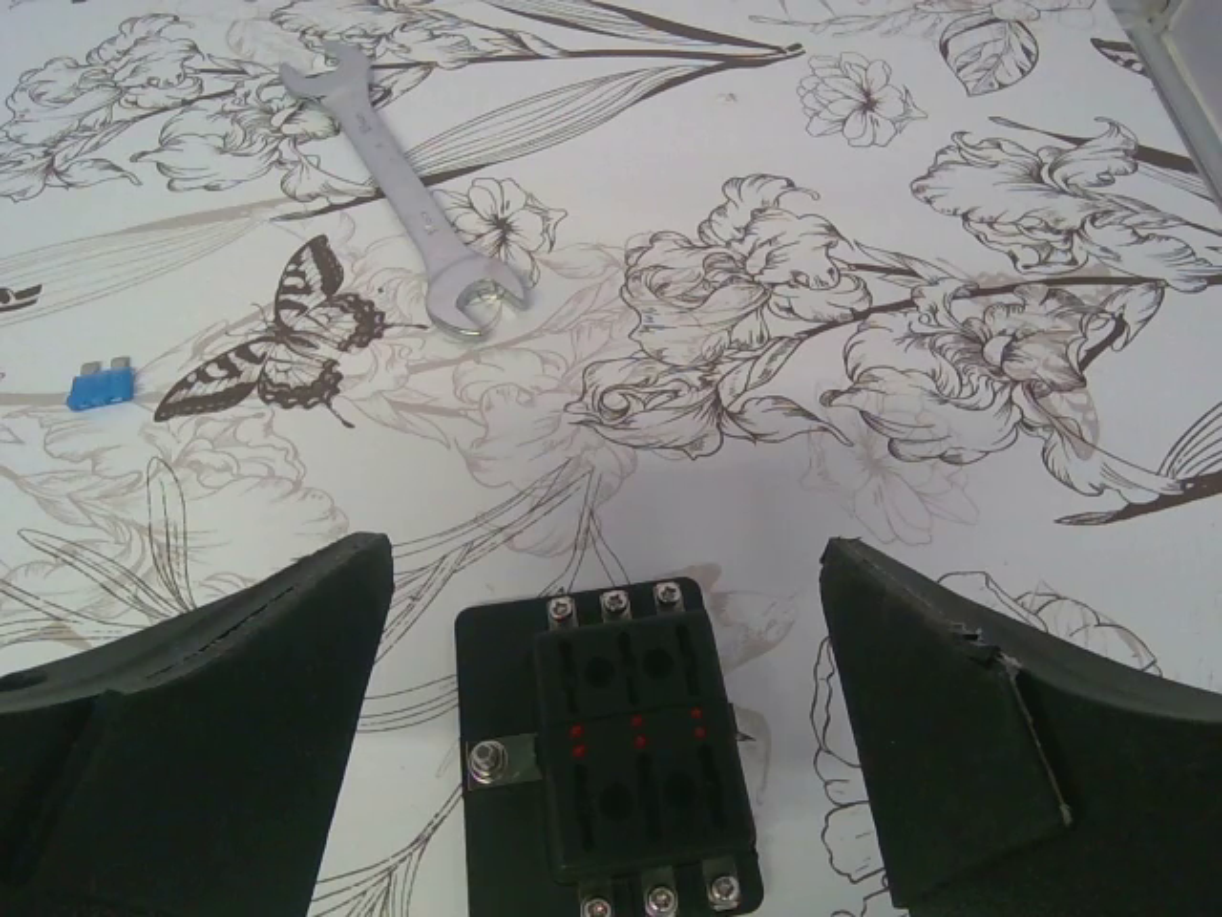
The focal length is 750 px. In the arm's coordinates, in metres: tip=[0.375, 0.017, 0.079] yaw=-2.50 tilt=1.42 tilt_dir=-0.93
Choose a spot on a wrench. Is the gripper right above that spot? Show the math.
Wrench: at (468, 277)
Going straight down, the gripper lands at: (590, 639)
Gap right in the image ≈ -0.047 m
Gap up in the image ≈ 0.136 m
Image right, in the arm's axes = (cos(yaw), sin(yaw)) = (cos(-2.50), sin(-2.50)) = (-0.801, -0.598)
Image up, in the arm's axes = (-sin(yaw), cos(yaw)) = (0.598, -0.801)
Move = gap right × image right + gap up × image up = -0.047 × (-0.801, -0.598) + 0.136 × (0.598, -0.801) = (0.119, -0.081) m
Target = tip + move = (0.375, 0.017) + (0.119, -0.081) = (0.494, -0.064) m
Distance to move = √(0.119² + (-0.081)²) = 0.144 m
Lined up (within 0.02 m)? 0.144 ≥ 0.02, so no
